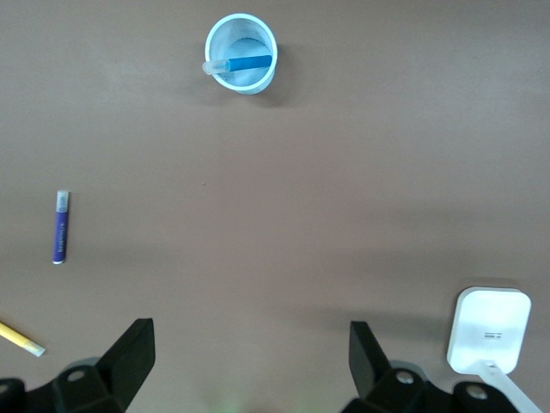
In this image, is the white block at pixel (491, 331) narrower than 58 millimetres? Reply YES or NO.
NO
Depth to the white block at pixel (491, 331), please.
576 millimetres
